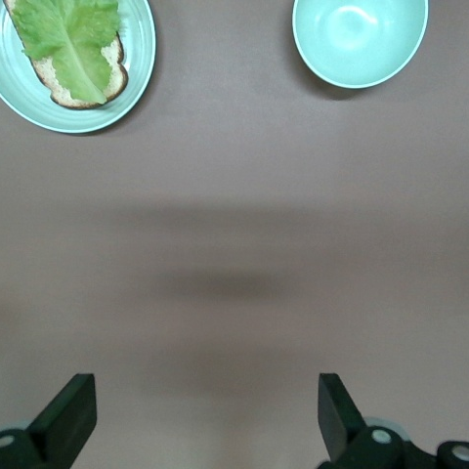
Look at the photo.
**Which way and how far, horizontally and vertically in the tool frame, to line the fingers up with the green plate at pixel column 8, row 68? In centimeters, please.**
Left by 24.4 cm, up by 23.1 cm

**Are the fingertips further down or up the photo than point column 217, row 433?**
Up

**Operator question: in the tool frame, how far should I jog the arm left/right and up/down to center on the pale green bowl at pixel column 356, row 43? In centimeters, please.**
Right by 14.9 cm, up by 25.7 cm

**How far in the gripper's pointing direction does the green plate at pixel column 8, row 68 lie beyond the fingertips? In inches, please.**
11.1 in

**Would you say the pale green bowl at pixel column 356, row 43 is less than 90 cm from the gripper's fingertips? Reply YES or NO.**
YES

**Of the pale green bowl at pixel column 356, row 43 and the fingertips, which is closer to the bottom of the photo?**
The fingertips

